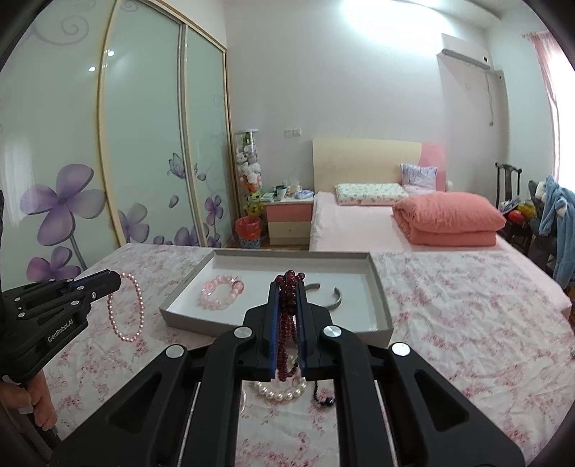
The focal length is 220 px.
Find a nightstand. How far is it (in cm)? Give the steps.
Pixel: (288, 216)
Edges: (288, 198), (290, 244)
Size in the image = √((290 − 288)² + (244 − 198)²) = 46 px
Physical size ≈ 45.9 cm
Depth = focal length × physical size ÷ size in the image = 220 × 45.9 ÷ 46 = 219.5 cm
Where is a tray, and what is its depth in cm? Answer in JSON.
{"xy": [362, 311], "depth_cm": 30.1}
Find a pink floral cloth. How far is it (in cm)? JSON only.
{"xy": [470, 311], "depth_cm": 24.7}
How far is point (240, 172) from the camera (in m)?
2.174
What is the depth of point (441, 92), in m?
1.649
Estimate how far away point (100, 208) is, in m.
0.752
